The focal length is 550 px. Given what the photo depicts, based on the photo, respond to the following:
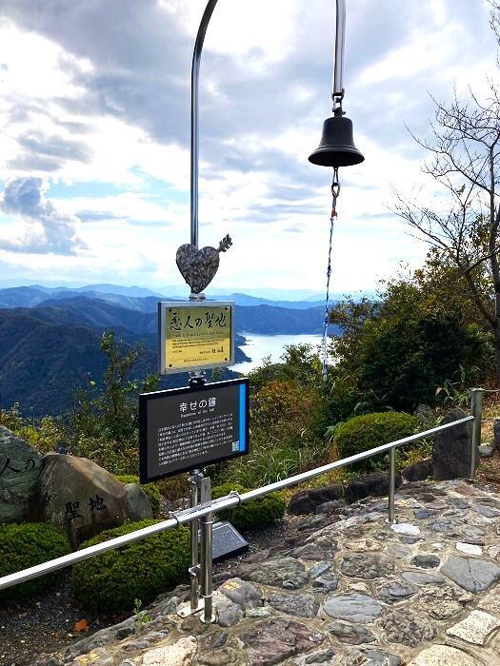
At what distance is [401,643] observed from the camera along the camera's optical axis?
312 cm

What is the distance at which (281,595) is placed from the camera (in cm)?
363

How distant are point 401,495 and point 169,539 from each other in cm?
238

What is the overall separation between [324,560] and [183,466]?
156cm

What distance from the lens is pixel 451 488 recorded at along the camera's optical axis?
5.80 m

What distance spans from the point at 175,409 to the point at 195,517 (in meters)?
0.62

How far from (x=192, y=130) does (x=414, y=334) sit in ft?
27.1

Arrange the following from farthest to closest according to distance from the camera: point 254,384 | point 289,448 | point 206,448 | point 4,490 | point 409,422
1. point 254,384
2. point 289,448
3. point 409,422
4. point 4,490
5. point 206,448

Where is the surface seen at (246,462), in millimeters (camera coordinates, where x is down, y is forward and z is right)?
(2206, 9391, -65)

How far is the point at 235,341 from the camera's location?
3672 mm

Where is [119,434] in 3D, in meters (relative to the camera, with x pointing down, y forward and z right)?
(2.32, 12.66, -2.99)

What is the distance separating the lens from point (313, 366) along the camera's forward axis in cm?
1617

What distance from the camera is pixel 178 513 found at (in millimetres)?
3172

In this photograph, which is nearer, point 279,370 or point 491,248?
point 491,248

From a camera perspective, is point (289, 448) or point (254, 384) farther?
point (254, 384)

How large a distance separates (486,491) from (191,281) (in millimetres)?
4124

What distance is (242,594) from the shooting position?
3602 millimetres

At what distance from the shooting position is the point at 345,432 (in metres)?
8.18

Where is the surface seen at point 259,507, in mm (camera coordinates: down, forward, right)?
(2084, 6598, 114)

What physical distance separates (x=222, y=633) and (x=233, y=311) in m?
1.94

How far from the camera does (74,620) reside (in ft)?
15.7

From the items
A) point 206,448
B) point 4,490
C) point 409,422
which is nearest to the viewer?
point 206,448

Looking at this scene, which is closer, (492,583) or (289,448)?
(492,583)
